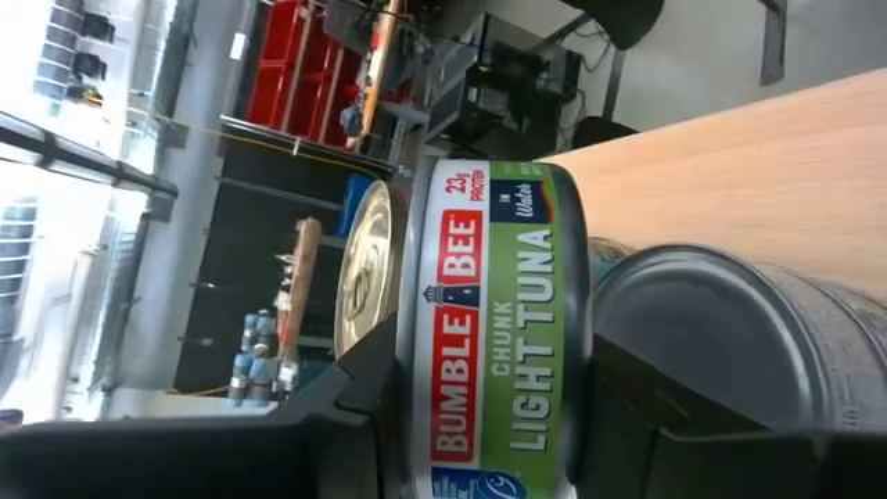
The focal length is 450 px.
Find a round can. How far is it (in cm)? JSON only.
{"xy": [494, 316], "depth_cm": 7.2}
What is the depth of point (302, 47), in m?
3.815
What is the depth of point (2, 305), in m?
3.107
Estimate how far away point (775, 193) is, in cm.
20.1
